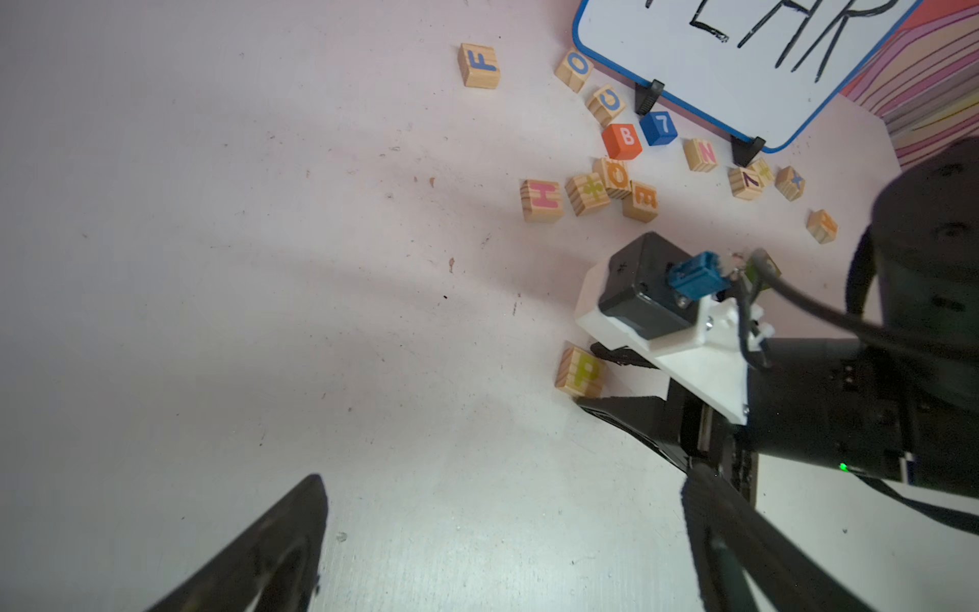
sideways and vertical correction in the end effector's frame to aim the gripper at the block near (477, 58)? left: 1.0 cm; up: 12.8 cm
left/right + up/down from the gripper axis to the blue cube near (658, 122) right: 17.5 cm; up: 8.2 cm
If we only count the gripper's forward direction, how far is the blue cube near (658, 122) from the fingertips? 33.4 cm
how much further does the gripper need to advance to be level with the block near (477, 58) 28.2 cm
